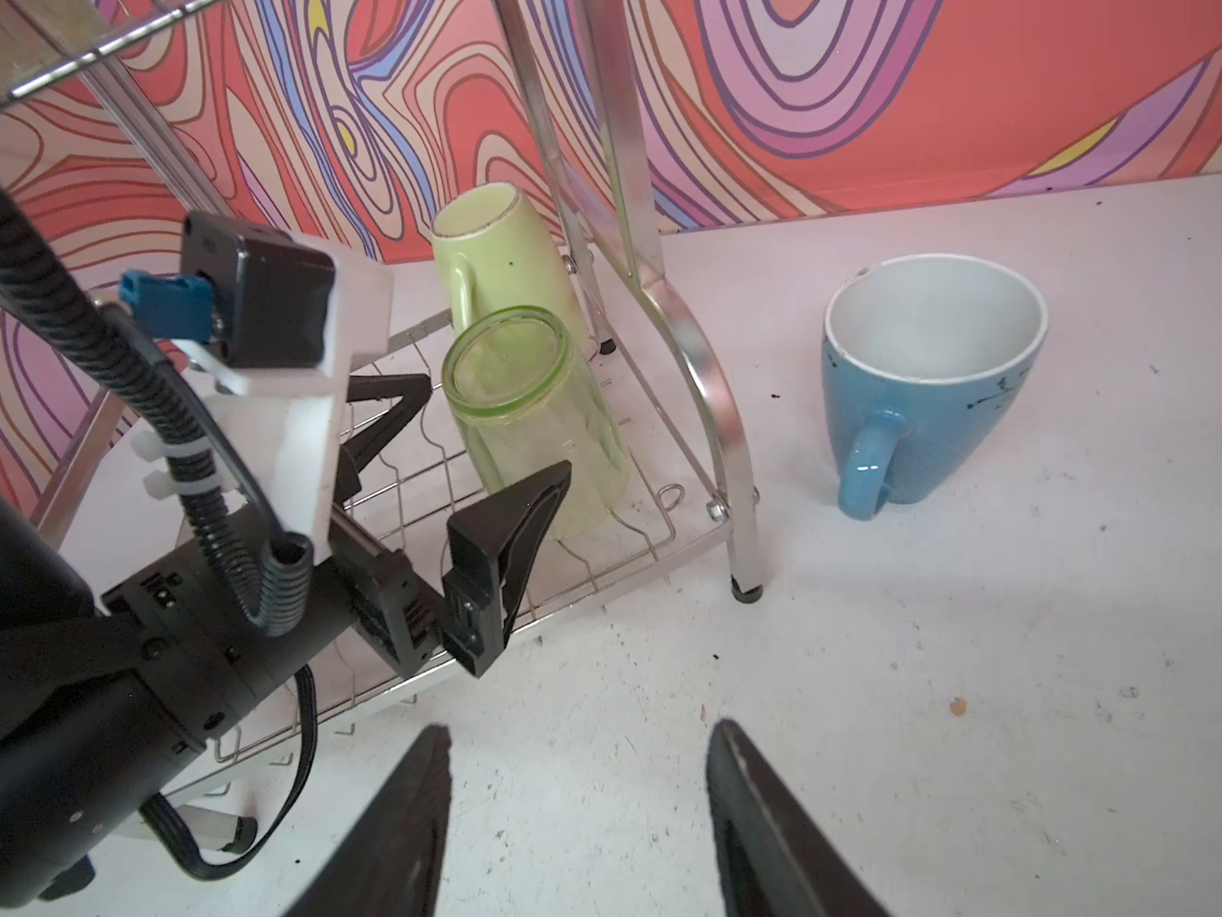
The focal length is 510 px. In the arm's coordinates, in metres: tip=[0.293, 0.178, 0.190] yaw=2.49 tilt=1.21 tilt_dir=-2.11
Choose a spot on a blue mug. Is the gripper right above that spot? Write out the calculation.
Blue mug: pixel (932, 322)
Where the gripper would land: (682, 858)
Gap right in the image ~ 0.167 m
Gap up in the image ~ 0.197 m
Image right, in the arm's axes = (cos(yaw), sin(yaw)) = (cos(2.49), sin(2.49)) = (-0.795, 0.606)
Image up, in the arm's axes = (-sin(yaw), cos(yaw)) = (-0.606, -0.795)
Move = gap right * image right + gap up * image up = 0.167 * (-0.795, 0.606) + 0.197 * (-0.606, -0.795) = (-0.252, -0.055) m
Goal = tip + move = (0.293, 0.178) + (-0.252, -0.055) = (0.041, 0.123) m
Length of the move = sqrt((-0.252)**2 + (-0.055)**2) = 0.258 m
Lined up (within 0.02 m)? 0.258 >= 0.02, so no
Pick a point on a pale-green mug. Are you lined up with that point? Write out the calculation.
Pale-green mug: pixel (500, 262)
Where the gripper would land: (682, 858)
Gap right in the image ~ -0.049 m
Gap up in the image ~ 0.247 m
Image right, in the arm's axes = (cos(yaw), sin(yaw)) = (cos(2.49), sin(2.49)) = (-0.795, 0.606)
Image up, in the arm's axes = (-sin(yaw), cos(yaw)) = (-0.606, -0.795)
Move = gap right * image right + gap up * image up = -0.049 * (-0.795, 0.606) + 0.247 * (-0.606, -0.795) = (-0.111, -0.226) m
Goal = tip + move = (0.293, 0.178) + (-0.111, -0.226) = (0.182, -0.048) m
Length of the move = sqrt((-0.111)**2 + (-0.226)**2) = 0.252 m
Lined up (within 0.02 m)? 0.252 >= 0.02, so no
